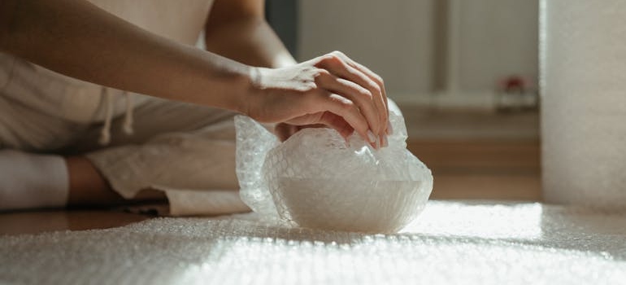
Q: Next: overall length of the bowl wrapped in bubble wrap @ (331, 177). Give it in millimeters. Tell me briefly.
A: Probably 190 mm.
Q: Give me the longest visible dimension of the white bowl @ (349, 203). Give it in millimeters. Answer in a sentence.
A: It's about 145 mm long.
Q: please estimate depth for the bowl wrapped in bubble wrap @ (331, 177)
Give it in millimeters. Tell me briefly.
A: Maybe 1128 mm.
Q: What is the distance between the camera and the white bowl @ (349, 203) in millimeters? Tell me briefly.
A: Close to 1132 mm.
